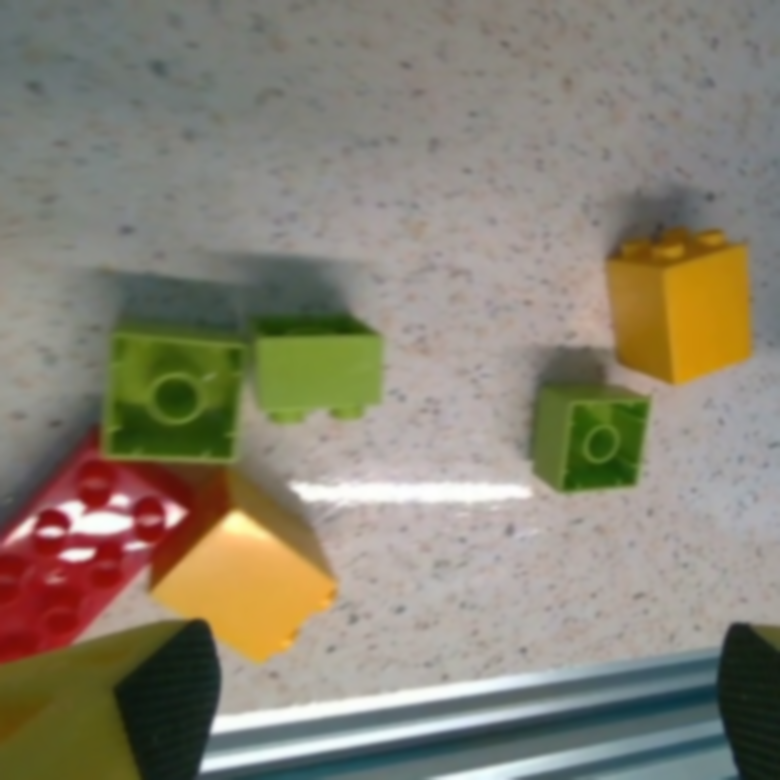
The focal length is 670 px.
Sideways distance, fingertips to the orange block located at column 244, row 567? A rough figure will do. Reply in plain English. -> Compared with the fingertips, the orange block located at column 244, row 567 sits off to the side by 6 centimeters left.
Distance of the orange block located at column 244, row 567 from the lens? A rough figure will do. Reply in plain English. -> The orange block located at column 244, row 567 sits 17 centimeters from the camera.
